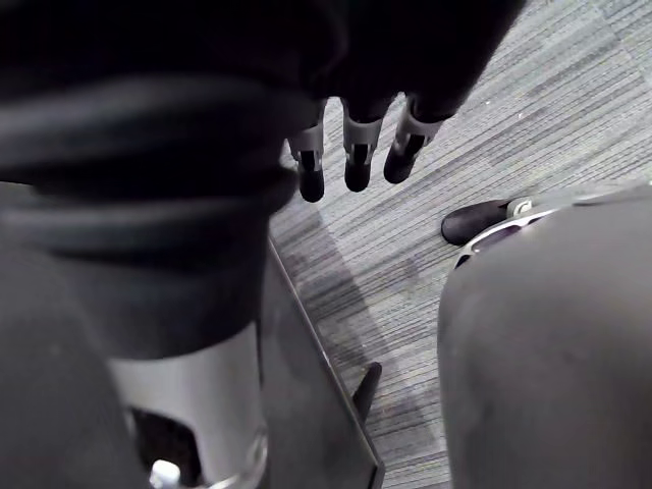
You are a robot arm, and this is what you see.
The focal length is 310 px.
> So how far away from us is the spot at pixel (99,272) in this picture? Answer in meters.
0.055 metres
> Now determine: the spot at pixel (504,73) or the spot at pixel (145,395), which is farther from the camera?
The spot at pixel (504,73)
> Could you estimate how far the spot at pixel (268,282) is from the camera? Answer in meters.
0.416 metres
